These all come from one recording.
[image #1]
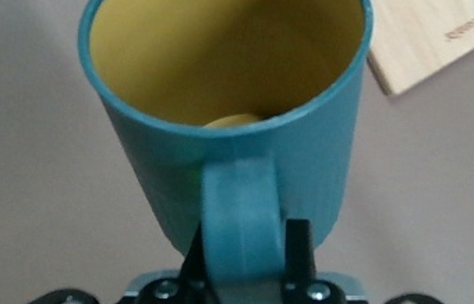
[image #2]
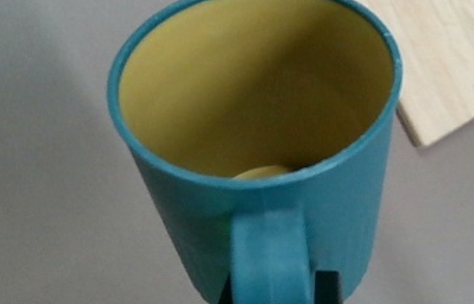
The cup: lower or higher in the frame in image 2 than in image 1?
lower

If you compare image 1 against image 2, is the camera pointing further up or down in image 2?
up

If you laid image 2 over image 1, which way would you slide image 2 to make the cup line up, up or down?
up

